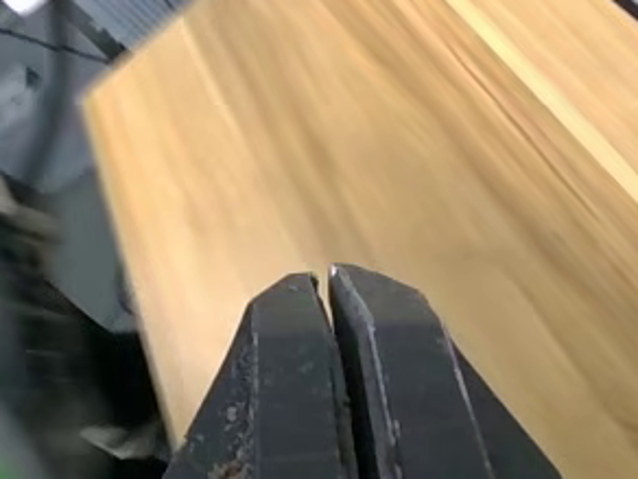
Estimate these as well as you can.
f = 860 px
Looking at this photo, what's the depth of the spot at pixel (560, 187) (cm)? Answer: 35.8 centimetres
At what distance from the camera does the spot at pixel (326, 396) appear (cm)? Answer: 7.2 centimetres
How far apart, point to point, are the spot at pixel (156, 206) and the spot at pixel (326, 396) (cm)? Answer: 42.4 centimetres
